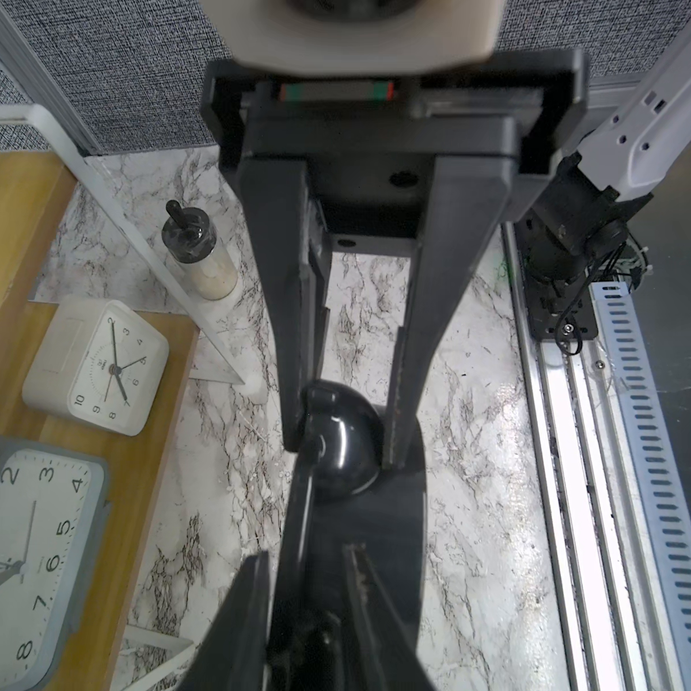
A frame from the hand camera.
Q1. Give me the depth of the small white square clock at column 99, row 361. A rough figure will do. Tell me briefly.
A1. 265mm or so.

Q2. Before the grasp: does the small jar at column 188, row 231 fit within a 20mm grip aperture? (Y/N)
A2. N

Q3. Give an estimate of the overall length of the small jar at column 188, row 231. A rough figure will do. Answer in a sentence.
A3. I'd guess 140mm.

Q4. Let me check the distance from the small white square clock at column 99, row 361 to the small jar at column 188, row 231. A rough figure will do. Tell me briefly.
A4. 231mm

